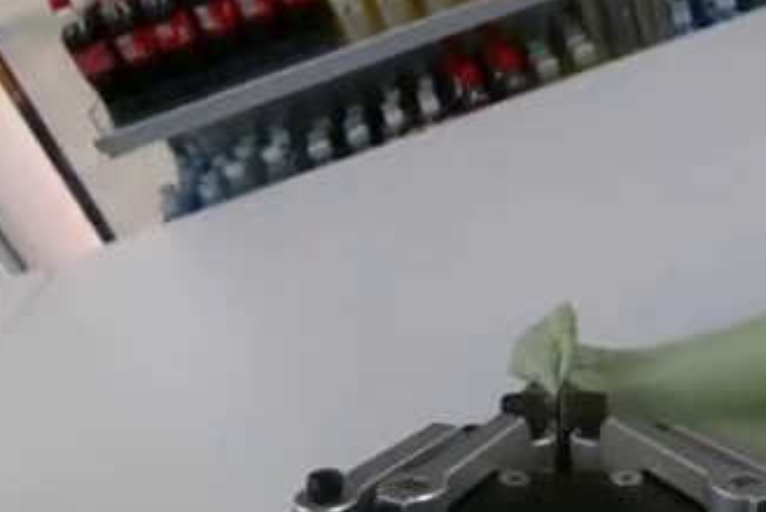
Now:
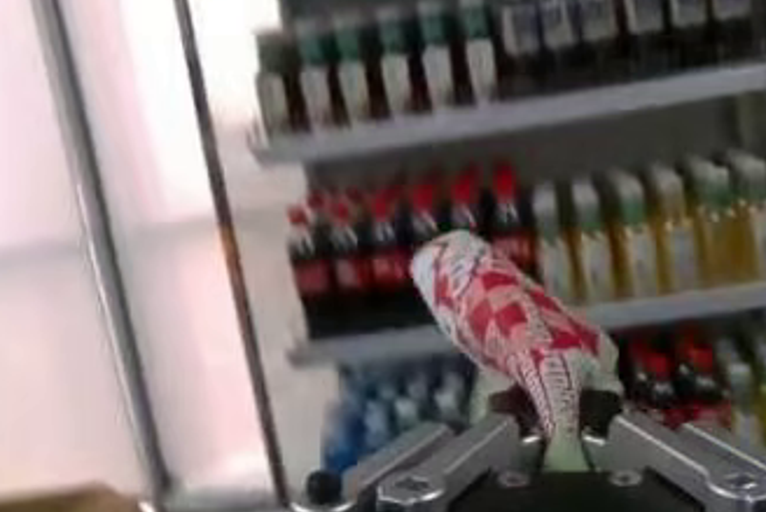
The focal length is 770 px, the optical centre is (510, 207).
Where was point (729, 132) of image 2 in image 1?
out of view
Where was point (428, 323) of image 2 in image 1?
[236, 81]
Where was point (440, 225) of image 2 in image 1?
out of view
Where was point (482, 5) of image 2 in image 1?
out of view
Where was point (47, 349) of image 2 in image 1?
out of view
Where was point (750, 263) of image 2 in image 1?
out of view
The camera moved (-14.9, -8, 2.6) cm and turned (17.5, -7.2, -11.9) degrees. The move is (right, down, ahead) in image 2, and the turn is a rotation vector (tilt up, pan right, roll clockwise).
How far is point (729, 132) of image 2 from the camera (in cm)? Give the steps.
Match in image 1: out of view, so can't triangulate
Depth by eye: about 157.2 cm
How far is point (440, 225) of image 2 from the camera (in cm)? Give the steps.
Match in image 1: out of view, so can't triangulate
Depth by eye: about 131.0 cm
